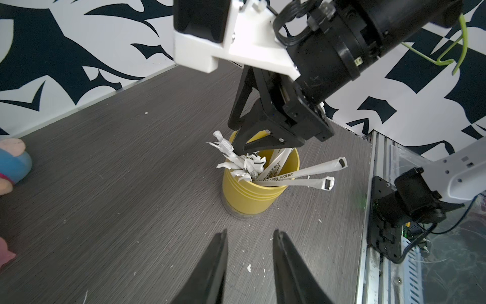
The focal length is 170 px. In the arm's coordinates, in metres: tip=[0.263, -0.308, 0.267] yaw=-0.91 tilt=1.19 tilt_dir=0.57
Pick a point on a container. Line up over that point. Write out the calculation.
Container: at (247, 192)
Spot straight below the gripper: (218, 281)
Gap right in the picture ≈ 0.024 m
Gap up in the picture ≈ 0.090 m
Picture right, in the arm's axes = (cos(yaw), sin(yaw)) = (cos(-0.91), sin(-0.91)) = (0.614, -0.790)
Picture up, in the arm's axes = (-sin(yaw), cos(yaw)) = (0.790, 0.614)
Move = gap right × picture right + gap up × picture up = 0.024 × (0.614, -0.790) + 0.090 × (0.790, 0.614) = (0.086, 0.036) m
New position = tip + move = (0.263, -0.308) + (0.086, 0.036) = (0.349, -0.272) m
Distance to move = √(0.086² + 0.036²) = 0.093 m
Lined up to begin with (within 0.02 m)? 0.093 ≥ 0.02, so no
